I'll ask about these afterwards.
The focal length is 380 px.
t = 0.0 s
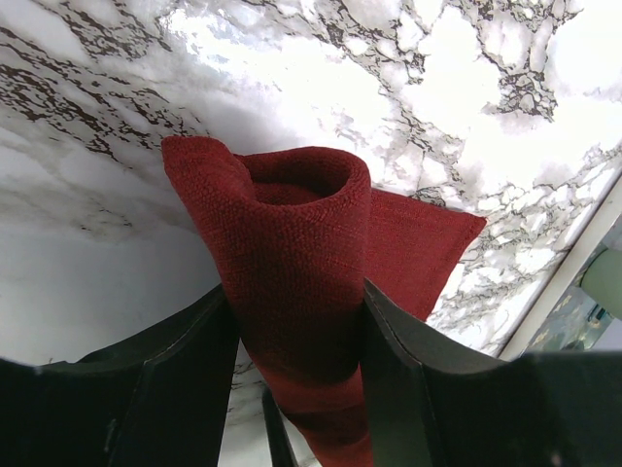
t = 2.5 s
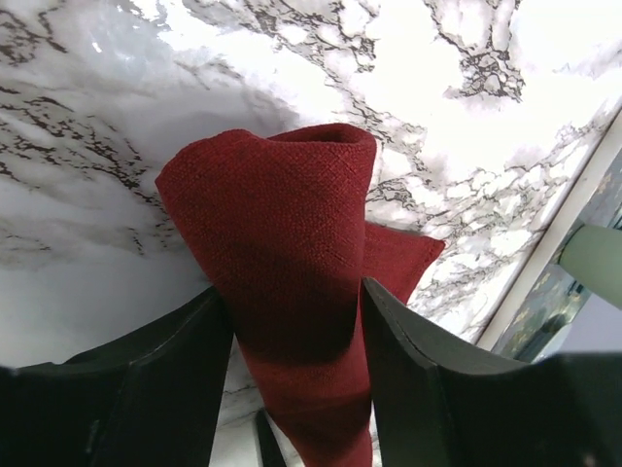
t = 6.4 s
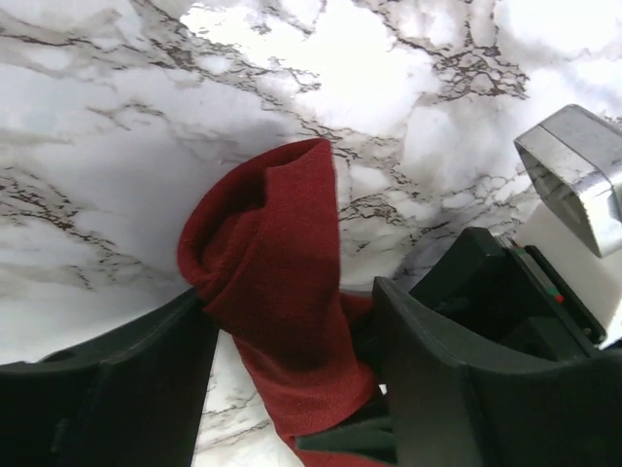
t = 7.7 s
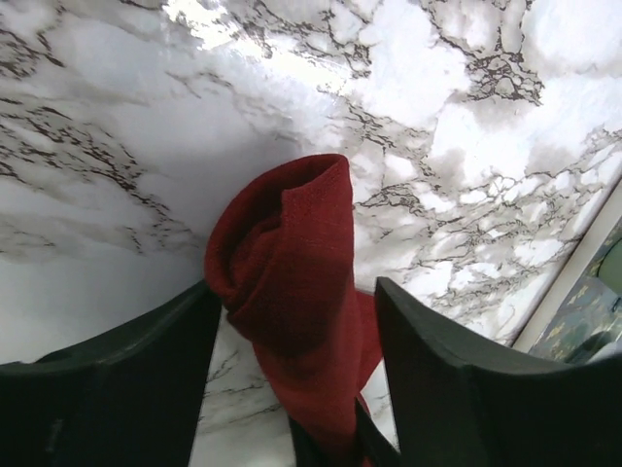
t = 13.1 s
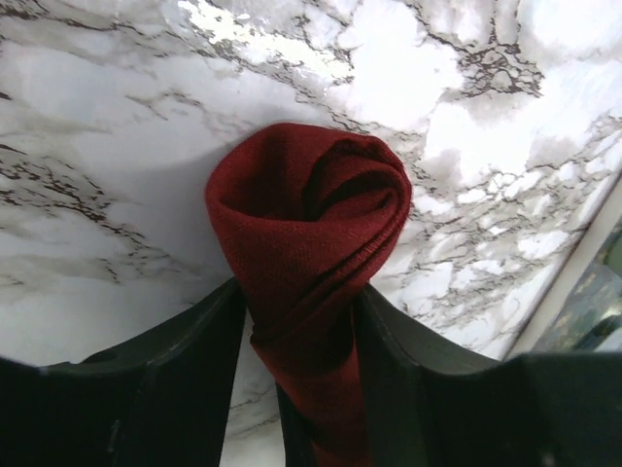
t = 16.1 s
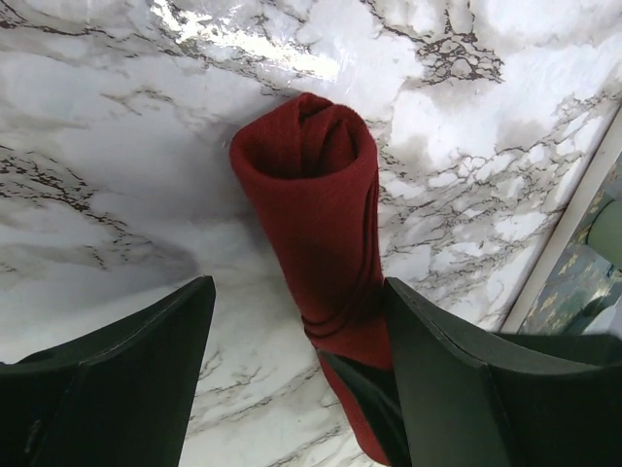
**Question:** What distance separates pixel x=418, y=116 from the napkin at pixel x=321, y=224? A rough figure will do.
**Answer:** 90mm

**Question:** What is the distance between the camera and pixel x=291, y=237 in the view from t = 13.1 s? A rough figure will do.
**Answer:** 114mm

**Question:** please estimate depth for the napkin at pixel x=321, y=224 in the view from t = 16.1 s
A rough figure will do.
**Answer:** 132mm

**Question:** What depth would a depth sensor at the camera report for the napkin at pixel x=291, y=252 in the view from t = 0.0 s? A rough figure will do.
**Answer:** 98mm

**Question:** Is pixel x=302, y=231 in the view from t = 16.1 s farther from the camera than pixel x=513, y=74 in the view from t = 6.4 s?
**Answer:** no

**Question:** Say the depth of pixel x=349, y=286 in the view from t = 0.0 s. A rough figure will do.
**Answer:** 112mm

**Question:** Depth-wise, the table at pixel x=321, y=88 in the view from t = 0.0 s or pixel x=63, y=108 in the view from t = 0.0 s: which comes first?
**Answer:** pixel x=63, y=108 in the view from t = 0.0 s

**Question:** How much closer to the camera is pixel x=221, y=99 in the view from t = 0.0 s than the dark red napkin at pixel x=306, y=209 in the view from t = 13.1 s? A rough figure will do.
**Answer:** 22mm

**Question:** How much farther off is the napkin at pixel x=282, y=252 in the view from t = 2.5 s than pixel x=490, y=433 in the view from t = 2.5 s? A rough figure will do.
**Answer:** 62mm

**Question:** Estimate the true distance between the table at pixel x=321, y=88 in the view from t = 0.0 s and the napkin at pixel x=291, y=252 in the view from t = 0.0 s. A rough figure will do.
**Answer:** 64mm

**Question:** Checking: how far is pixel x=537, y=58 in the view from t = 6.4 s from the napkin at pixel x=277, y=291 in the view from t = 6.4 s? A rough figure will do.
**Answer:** 171mm

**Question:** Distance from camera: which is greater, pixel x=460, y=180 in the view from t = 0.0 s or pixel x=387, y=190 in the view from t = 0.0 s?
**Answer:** pixel x=460, y=180 in the view from t = 0.0 s

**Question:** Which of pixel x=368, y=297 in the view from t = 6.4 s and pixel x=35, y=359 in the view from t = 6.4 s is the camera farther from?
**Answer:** pixel x=368, y=297 in the view from t = 6.4 s

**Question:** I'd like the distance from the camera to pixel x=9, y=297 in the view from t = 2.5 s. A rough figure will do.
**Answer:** 105mm

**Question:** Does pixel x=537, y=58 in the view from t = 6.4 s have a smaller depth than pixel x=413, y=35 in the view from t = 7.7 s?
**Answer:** no

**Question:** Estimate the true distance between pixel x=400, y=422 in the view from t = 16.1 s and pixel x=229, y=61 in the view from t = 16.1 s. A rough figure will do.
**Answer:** 162mm

